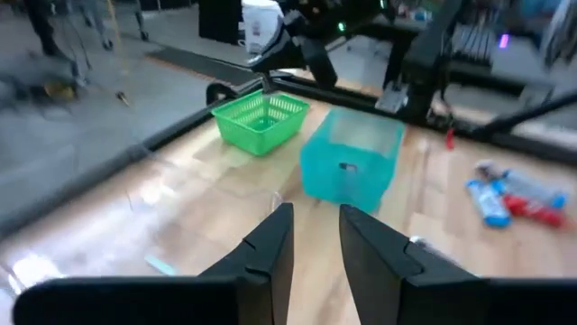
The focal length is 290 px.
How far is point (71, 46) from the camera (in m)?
3.171
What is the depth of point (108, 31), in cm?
383.5
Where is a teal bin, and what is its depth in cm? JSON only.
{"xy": [349, 153], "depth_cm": 52.5}
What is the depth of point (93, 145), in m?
1.923
